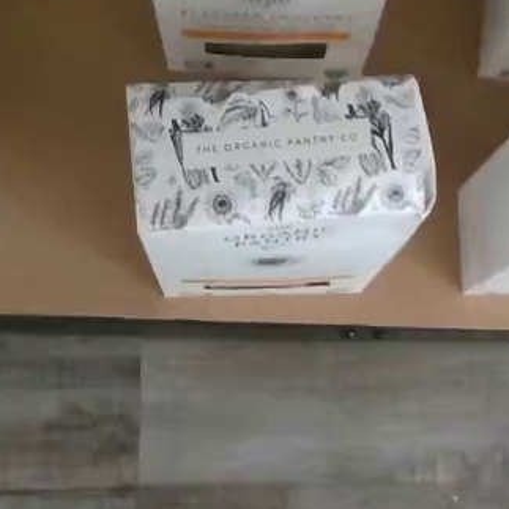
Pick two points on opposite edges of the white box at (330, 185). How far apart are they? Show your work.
Physical span ≈ 12.3 cm
Edges: (137, 191), (436, 183)
Apparent span = √((436 − 137)² + (191 − 183)²) = 299 px
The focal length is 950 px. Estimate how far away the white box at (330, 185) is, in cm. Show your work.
Depth = focal length × physical span ÷ apparent span = 950 × 12.3 ÷ 299 = 39.1 cm
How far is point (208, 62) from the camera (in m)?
0.57
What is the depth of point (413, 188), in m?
0.39
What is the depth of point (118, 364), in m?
0.63
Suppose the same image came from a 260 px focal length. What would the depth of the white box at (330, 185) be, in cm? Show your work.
Depth = focal length × physical span ÷ apparent span = 260 × 12.3 ÷ 299 = 10.7 cm
